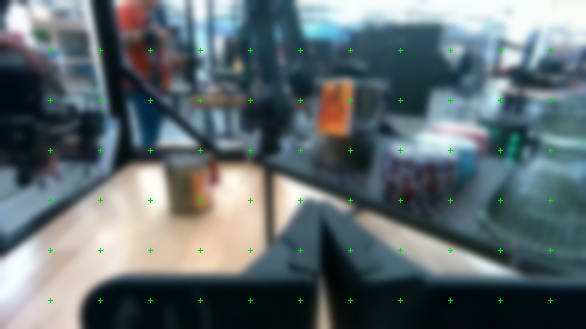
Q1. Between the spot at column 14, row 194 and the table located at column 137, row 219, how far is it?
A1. 242 mm.

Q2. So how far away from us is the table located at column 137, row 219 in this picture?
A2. 480 mm.

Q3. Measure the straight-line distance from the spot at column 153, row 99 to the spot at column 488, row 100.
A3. 3620 mm.

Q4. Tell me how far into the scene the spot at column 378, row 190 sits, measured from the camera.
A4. 287 mm.

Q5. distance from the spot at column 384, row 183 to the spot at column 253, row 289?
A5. 267 mm.

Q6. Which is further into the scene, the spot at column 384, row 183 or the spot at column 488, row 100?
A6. The spot at column 488, row 100.

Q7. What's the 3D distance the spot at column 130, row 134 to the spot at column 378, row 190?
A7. 675 mm.

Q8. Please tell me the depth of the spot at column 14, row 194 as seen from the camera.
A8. 515 mm.

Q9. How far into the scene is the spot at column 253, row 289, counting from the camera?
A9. 34 mm.

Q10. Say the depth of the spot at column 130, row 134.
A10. 740 mm.

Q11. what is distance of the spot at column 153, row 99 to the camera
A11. 717 mm.

